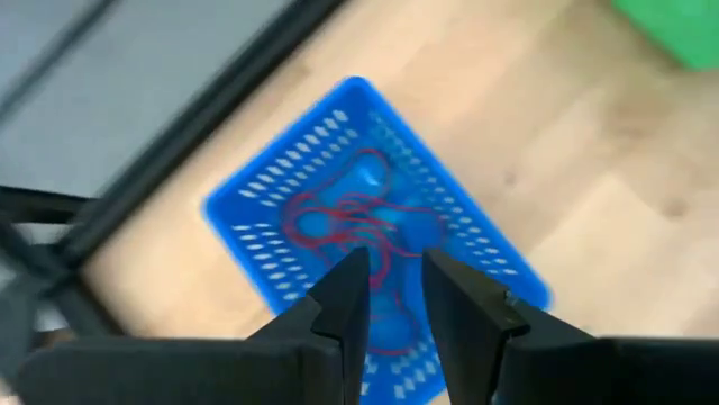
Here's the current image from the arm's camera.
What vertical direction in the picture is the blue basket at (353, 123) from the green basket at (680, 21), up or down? down
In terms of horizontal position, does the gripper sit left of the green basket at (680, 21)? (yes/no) Yes.
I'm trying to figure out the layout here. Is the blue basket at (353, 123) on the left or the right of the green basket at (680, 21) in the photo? left
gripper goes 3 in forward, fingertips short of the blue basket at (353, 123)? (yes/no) Yes.
